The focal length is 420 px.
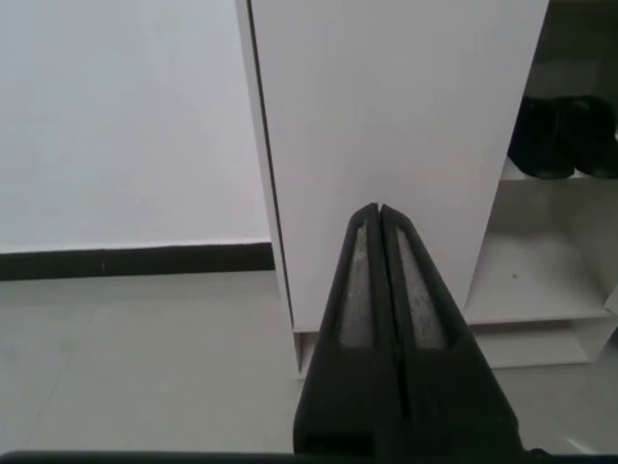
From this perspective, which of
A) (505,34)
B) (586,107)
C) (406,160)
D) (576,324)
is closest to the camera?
(505,34)

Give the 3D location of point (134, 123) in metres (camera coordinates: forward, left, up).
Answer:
(0.661, 0.259, 0.163)

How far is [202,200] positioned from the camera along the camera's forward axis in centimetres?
74.7

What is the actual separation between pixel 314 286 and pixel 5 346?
59.2 cm

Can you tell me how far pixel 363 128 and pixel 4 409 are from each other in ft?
2.274

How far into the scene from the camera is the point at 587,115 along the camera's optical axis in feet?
1.759

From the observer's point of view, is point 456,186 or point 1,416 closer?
point 456,186

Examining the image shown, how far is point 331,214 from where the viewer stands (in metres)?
0.444

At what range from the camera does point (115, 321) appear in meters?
0.778

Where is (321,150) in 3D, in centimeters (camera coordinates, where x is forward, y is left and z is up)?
(39.4, -1.2, 7.6)

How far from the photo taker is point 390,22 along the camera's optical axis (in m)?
0.326

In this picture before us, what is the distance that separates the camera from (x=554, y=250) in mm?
657

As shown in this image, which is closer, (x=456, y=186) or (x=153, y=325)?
(x=456, y=186)

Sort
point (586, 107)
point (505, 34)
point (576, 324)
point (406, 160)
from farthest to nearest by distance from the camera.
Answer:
point (576, 324) → point (586, 107) → point (406, 160) → point (505, 34)

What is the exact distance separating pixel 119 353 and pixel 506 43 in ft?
2.352

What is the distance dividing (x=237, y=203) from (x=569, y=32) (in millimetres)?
569

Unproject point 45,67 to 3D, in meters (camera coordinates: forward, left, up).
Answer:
(0.613, 0.358, 0.225)

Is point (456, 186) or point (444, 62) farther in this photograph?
point (456, 186)

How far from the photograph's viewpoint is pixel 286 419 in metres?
0.630

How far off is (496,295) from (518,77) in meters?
0.351

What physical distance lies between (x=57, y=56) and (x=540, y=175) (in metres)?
0.646

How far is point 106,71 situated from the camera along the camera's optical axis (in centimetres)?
61.4

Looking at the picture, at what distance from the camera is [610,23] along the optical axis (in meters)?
0.553
